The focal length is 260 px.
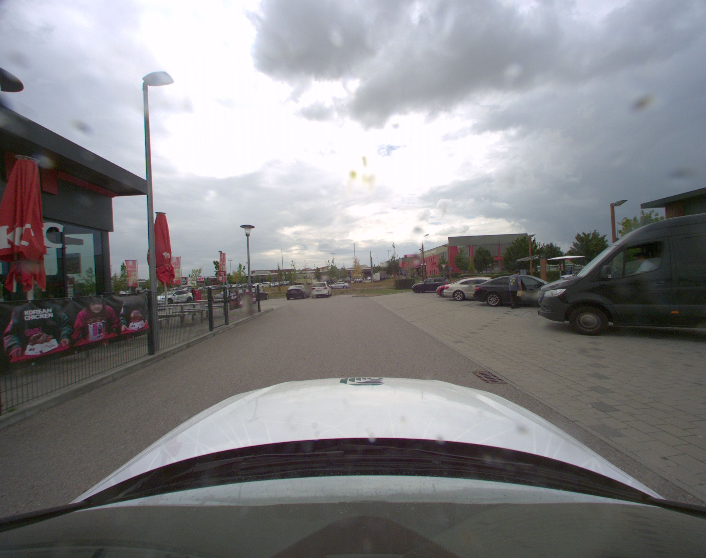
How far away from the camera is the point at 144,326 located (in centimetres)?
509

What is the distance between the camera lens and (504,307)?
11837 millimetres

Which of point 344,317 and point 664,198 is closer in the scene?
point 344,317

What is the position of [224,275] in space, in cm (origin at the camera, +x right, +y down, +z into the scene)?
(-1612, -17, 3197)

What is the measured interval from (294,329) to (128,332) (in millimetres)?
4240

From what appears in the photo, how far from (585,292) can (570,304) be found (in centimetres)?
41

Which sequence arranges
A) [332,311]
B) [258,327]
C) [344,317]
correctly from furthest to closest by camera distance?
[332,311]
[344,317]
[258,327]

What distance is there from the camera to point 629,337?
5.86 meters

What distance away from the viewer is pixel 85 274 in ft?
195

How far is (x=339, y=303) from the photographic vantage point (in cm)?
1726

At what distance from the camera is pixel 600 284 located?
20.2ft

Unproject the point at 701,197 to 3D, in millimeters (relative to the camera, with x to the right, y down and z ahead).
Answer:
(38297, -8770, 29449)

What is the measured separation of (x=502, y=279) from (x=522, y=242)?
29897 millimetres

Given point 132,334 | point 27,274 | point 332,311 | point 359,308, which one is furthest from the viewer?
point 359,308

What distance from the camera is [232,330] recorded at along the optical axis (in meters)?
8.27

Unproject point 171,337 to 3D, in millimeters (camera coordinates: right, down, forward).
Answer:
(-4971, 1588, 7029)

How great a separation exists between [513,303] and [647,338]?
588cm

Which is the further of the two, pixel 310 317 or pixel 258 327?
pixel 310 317

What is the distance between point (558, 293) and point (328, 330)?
6.28 meters

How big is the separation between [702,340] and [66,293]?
55.1 meters

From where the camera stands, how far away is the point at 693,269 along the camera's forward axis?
531 centimetres

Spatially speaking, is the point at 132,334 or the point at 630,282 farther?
the point at 630,282

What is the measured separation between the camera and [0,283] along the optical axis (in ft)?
10.7
